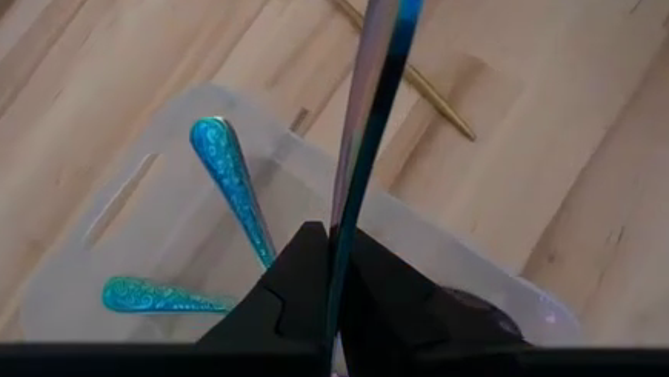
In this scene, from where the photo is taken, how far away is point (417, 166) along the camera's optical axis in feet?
0.919

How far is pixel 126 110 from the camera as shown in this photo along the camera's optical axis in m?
0.300

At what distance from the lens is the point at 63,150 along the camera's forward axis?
11.77 inches

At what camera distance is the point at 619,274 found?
0.263 meters

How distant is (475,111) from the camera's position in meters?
0.283

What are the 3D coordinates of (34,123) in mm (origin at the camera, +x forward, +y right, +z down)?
(304, -194, -42)

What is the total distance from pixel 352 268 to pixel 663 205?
0.800 feet

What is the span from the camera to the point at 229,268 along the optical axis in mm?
279

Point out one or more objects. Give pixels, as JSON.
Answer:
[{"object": "iridescent spoon", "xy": [368, 114]}]

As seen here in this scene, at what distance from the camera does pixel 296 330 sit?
0.062 metres

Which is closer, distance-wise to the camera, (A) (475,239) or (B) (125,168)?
(A) (475,239)

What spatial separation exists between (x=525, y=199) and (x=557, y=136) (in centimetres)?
3.9

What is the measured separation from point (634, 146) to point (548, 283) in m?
0.086

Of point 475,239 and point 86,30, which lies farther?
point 86,30

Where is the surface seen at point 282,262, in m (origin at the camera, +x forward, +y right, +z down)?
(0.083, -0.009, 0.012)

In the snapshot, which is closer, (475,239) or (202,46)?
(475,239)

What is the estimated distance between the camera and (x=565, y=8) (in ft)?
0.948

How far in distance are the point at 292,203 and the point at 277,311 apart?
216 millimetres
